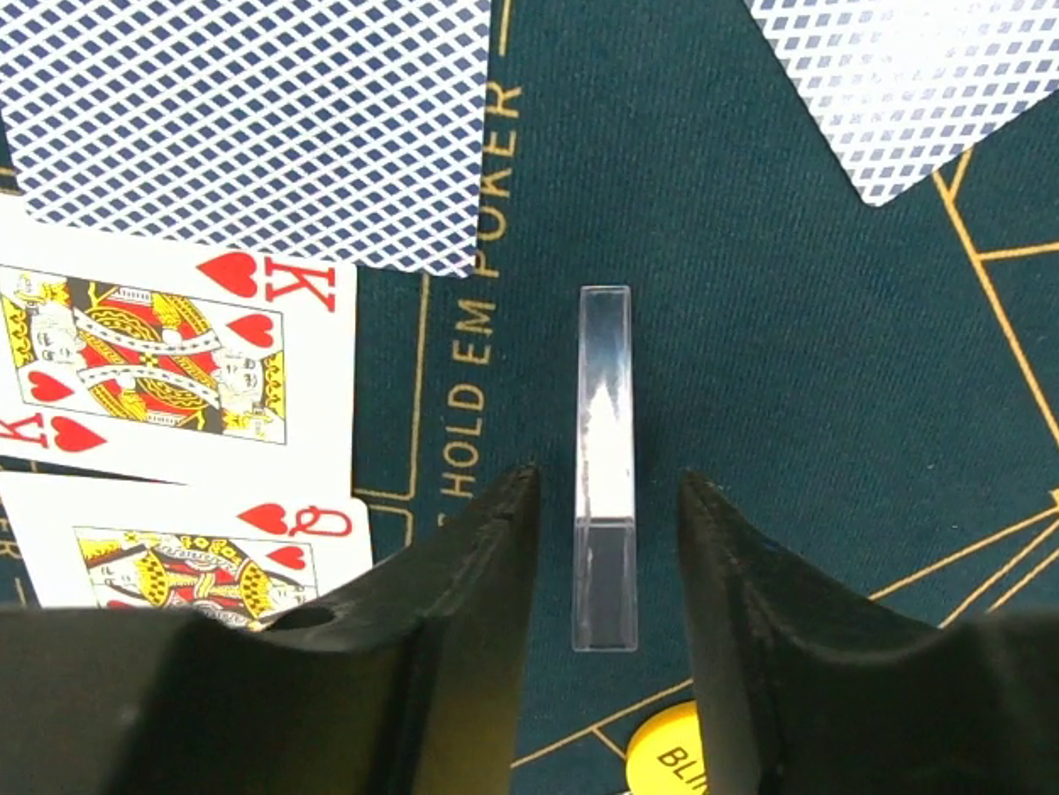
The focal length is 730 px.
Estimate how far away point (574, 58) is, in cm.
12.9
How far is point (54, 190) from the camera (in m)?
0.14
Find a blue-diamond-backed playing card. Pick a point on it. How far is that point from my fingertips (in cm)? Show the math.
Where the fingertips would meet: at (604, 483), depth ≈ 14.9 cm
Blue-diamond-backed playing card: at (252, 117), depth ≈ 13.3 cm
Ahead = object depth − fingertip depth = 13.3 − 14.9 = -1.6 cm
Right of the fingertips ≈ -6.4 cm
Down from the fingertips ≈ -6.9 cm
Total distance = √(ahead² + right² + down²) = √((-1.6)² + (-6.4)² + (-6.9)²) = 9.5 cm
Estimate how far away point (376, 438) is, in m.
0.17
